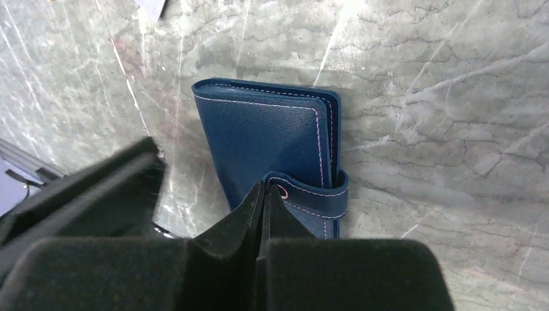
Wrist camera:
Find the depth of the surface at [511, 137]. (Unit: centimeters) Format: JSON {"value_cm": 9.6}
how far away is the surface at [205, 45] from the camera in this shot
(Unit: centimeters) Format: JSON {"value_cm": 14.3}
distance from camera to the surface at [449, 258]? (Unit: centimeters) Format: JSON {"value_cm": 14.1}
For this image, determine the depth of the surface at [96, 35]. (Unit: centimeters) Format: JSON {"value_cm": 18.5}
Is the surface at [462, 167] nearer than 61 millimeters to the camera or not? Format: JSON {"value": false}
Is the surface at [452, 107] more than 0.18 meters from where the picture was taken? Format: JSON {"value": false}
